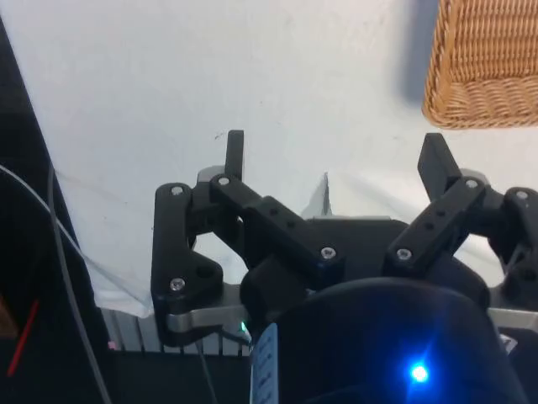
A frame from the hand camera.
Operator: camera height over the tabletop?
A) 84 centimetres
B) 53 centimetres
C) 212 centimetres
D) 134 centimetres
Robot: B
